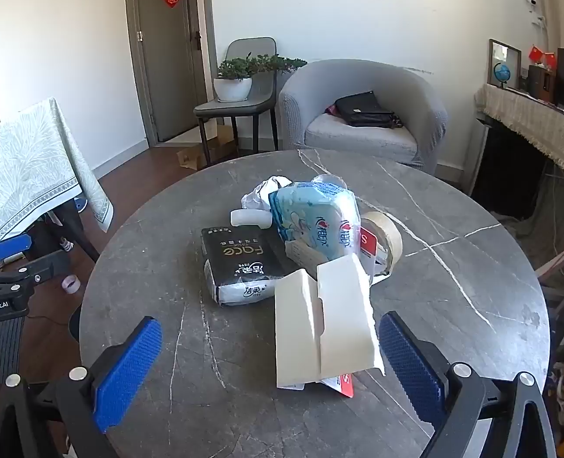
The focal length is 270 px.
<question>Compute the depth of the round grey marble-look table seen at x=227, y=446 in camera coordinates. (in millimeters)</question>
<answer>about 109 mm</answer>
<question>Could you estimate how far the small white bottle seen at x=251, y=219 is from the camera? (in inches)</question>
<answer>about 9.4 in</answer>
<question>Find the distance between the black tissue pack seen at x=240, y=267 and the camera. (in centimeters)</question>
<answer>about 18.4 cm</answer>
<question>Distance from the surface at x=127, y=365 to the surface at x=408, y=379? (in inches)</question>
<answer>about 3.8 in</answer>
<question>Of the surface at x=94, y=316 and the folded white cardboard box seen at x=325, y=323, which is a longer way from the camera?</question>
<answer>the surface at x=94, y=316</answer>
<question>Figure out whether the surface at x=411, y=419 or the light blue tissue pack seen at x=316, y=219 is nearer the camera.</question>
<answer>the surface at x=411, y=419</answer>
